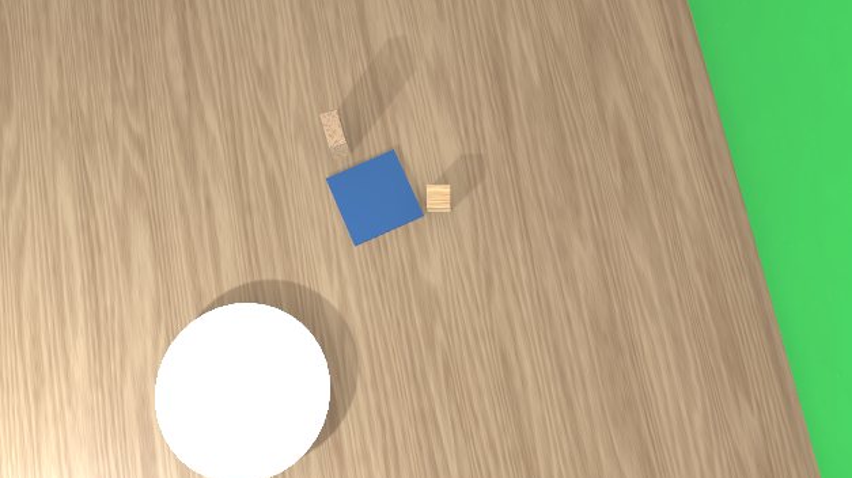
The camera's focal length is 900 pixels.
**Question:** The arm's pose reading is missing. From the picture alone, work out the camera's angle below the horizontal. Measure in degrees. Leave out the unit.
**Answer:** 81

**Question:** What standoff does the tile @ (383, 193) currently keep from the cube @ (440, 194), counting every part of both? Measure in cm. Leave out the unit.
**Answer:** 0.6

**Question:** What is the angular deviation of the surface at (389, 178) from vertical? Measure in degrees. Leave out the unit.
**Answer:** 90

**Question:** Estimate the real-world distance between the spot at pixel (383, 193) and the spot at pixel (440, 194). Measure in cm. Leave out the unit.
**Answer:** 7.4

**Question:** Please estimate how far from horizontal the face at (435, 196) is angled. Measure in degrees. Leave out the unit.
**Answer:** 0

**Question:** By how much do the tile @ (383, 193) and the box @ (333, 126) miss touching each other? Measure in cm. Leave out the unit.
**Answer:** 1.6

